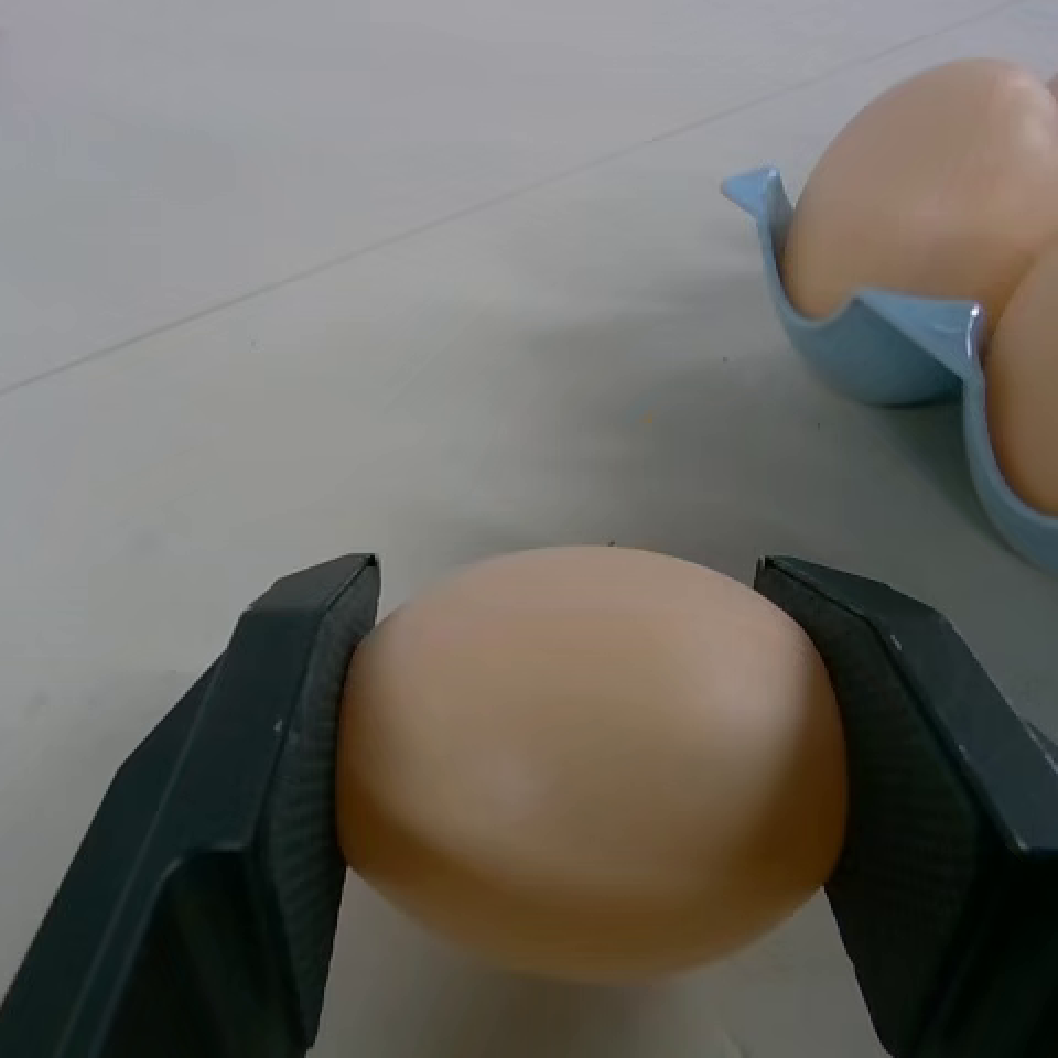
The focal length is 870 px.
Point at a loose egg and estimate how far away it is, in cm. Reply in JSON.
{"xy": [591, 754], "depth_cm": 6.8}
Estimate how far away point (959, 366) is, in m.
0.11
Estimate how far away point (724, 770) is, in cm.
6.9
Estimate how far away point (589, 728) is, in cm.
6.9
